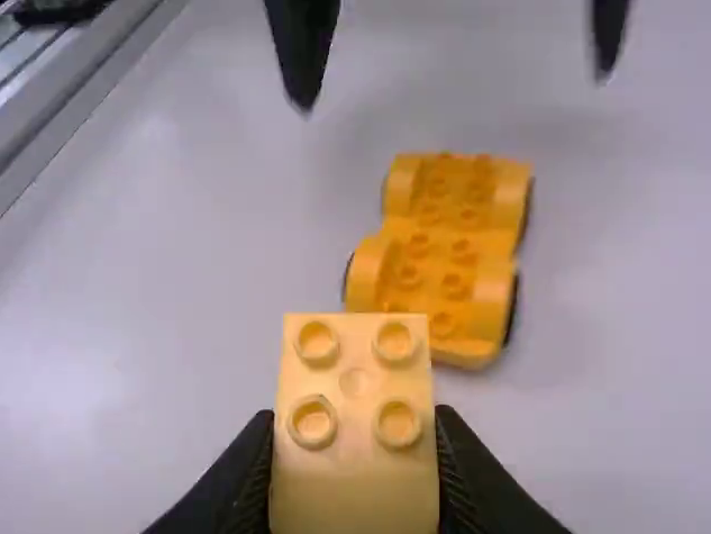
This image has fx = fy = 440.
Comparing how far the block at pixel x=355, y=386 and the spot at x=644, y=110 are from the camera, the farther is the spot at x=644, y=110.
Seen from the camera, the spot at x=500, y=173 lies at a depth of 7.0 in.
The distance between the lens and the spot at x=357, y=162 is 9.2 in.
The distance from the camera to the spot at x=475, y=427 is 5.8 in.
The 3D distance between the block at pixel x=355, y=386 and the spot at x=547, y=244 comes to 5.1 in.
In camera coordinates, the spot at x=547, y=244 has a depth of 7.2 in.
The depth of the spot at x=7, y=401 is 7.3 in.
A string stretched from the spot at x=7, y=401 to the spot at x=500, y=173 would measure 9.0 in.
